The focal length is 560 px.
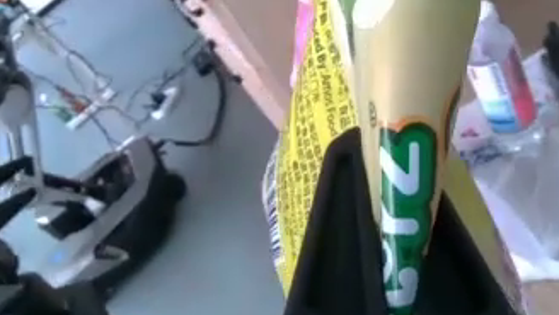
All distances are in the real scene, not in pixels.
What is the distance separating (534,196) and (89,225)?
71.25 inches

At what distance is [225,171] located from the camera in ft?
7.063

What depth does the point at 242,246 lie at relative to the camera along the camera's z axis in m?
1.854

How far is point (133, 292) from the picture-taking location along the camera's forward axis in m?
2.060

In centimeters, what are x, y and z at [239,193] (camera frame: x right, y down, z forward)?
(-14.1, 13.2, 203.1)

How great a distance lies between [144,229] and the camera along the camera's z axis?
209.4 centimetres

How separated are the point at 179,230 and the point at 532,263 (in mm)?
1746

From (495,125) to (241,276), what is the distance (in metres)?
1.267

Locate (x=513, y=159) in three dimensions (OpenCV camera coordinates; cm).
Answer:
(27.4, 0.2, 62.6)

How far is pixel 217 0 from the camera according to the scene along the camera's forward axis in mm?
809

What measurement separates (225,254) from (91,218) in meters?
0.565

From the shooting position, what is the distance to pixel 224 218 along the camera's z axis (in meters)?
1.994

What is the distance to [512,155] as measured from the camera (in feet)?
2.071

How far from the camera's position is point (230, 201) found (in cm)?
203.2

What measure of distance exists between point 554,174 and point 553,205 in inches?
1.70

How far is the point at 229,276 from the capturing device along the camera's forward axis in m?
1.805

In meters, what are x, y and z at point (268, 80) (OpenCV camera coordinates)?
(-0.016, -0.122, 0.901)
